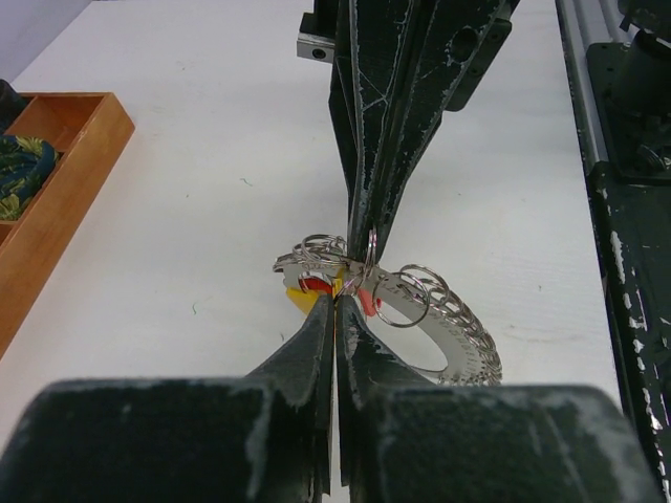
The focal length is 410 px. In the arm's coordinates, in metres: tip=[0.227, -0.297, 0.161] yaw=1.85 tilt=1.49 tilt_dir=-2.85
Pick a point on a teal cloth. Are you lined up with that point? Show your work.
Teal cloth: pixel (28, 159)
Going straight down, the gripper lands at: (372, 405)
Error right in the image ~ -0.297 m
Error up in the image ~ 0.212 m
Image right, in the arm's axes = (cos(yaw), sin(yaw)) = (cos(1.85), sin(1.85)) = (-0.276, 0.961)
Image up, in the arm's axes = (-sin(yaw), cos(yaw)) = (-0.961, -0.276)
Move = error right * image right + error up * image up = -0.297 * (-0.276, 0.961) + 0.212 * (-0.961, -0.276) = (-0.122, -0.344) m
Goal = tip + move = (0.227, -0.297) + (-0.122, -0.344) = (0.105, -0.641) m
Length of the move = sqrt((-0.122)**2 + (-0.344)**2) = 0.365 m
Lined up (within 0.02 m)? 0.365 >= 0.02, so no
